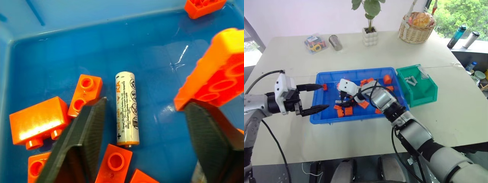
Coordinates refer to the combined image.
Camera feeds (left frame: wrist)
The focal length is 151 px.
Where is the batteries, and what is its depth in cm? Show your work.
Pixel: (126, 108)
Endpoints: (126, 71), (128, 145)
Size in the image = sqrt((128 - 126)^2 + (145 - 71)^2) = 74 px
Real size: about 5.3 cm
Distance = focal length * real size / size in the image = 151 * 5.3 / 74 = 10.8 cm
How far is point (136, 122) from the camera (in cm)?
10.5
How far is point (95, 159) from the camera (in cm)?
7.0
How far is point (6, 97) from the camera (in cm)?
11.8
